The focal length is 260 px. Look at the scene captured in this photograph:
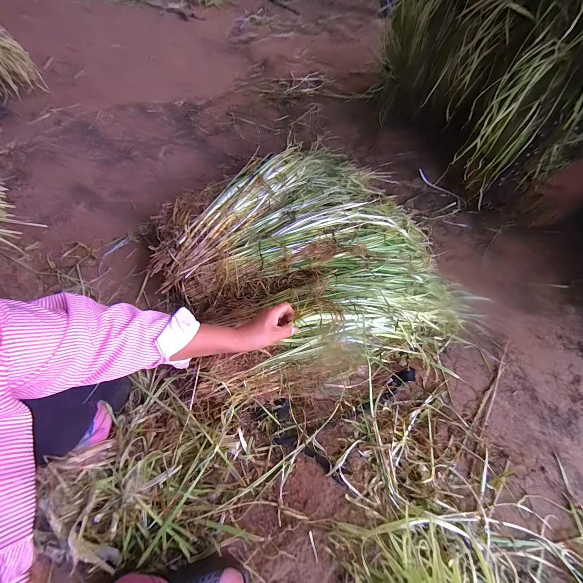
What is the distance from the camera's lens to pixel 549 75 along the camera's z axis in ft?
1.81

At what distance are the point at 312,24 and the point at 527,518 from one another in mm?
2153

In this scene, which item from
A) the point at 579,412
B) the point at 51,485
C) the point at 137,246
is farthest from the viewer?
the point at 137,246

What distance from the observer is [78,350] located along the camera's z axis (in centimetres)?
31.7

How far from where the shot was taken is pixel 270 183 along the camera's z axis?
70.3 centimetres

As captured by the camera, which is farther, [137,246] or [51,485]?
[137,246]

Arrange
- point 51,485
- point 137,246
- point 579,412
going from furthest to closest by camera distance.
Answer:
point 137,246 > point 579,412 > point 51,485

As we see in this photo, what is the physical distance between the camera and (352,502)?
50.6 centimetres

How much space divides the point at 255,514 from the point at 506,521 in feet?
1.57

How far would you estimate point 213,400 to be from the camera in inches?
22.69

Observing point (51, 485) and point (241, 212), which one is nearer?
point (51, 485)

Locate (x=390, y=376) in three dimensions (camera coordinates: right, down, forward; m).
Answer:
(0.224, 0.193, 0.592)

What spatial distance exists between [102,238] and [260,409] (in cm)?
71.4

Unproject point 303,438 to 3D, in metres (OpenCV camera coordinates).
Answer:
(0.026, 0.311, 0.550)

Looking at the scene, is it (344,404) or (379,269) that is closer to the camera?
(344,404)

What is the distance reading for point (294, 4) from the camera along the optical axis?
159.0 cm

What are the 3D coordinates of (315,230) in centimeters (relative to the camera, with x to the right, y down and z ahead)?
(6.1, -15.5, 65.7)

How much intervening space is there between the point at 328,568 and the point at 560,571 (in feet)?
1.33

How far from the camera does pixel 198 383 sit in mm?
562

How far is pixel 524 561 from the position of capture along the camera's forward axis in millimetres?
466

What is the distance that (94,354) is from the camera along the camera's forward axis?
1.079 ft

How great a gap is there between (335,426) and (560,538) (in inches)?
17.35

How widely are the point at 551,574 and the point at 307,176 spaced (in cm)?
97.9
